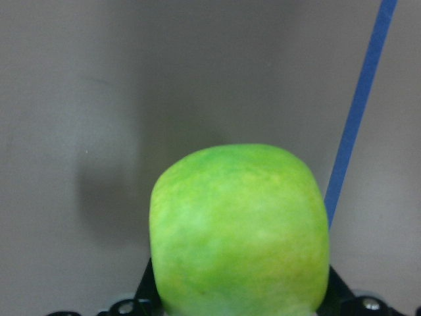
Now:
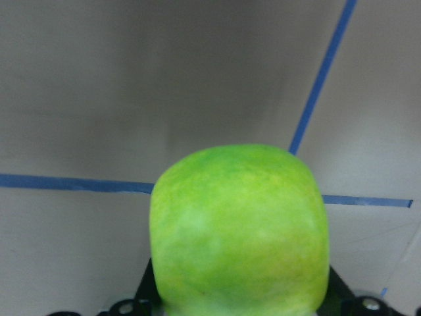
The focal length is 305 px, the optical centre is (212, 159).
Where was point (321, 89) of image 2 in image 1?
out of view
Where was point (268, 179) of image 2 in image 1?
moved
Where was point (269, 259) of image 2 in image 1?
moved
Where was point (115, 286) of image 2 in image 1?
out of view
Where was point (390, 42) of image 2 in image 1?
out of view
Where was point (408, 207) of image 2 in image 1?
out of view
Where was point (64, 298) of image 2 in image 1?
out of view
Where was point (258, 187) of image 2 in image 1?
moved
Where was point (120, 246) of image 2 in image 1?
out of view
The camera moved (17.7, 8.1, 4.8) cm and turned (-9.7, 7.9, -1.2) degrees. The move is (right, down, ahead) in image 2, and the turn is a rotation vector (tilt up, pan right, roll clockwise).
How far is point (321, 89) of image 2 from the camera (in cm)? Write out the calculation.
Same point in image 1: out of view, so can't triangulate
Depth ≈ 25.7 cm
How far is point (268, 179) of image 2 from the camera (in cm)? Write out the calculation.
Same point in image 1: it moved, so can't triangulate
Depth ≈ 11.0 cm
